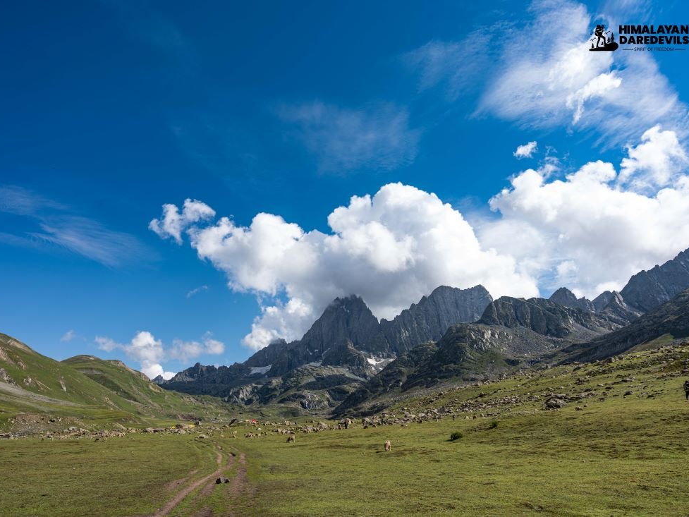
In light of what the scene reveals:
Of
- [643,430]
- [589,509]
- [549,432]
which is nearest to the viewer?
[589,509]

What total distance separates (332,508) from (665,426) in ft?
172

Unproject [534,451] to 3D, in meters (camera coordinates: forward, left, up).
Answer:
(58.41, -27.70, -28.29)

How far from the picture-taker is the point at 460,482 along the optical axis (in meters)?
42.1

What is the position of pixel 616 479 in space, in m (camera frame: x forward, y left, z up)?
(37.77, -25.44, -20.86)

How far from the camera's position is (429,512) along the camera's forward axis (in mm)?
30634

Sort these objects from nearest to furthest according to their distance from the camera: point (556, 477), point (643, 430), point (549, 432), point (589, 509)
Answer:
point (589, 509), point (556, 477), point (643, 430), point (549, 432)

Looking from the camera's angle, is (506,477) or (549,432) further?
(549,432)

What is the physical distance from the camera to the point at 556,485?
122 ft

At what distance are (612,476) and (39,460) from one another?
8580 cm

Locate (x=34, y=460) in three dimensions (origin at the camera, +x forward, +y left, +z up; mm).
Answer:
(67926, 54366, -35384)

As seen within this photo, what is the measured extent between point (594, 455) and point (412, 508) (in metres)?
33.0

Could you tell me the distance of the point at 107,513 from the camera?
32261 mm

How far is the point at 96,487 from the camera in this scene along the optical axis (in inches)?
1699

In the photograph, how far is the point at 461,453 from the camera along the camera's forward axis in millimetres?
62751

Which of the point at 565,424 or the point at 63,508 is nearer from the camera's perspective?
the point at 63,508

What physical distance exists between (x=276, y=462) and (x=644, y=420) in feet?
193

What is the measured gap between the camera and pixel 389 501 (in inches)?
1373

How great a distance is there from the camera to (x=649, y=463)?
43479 mm

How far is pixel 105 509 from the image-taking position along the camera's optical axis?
33.4 m

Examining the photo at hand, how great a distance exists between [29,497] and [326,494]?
96.2 ft

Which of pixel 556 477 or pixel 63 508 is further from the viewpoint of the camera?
pixel 556 477

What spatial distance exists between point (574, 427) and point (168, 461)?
69.4 m
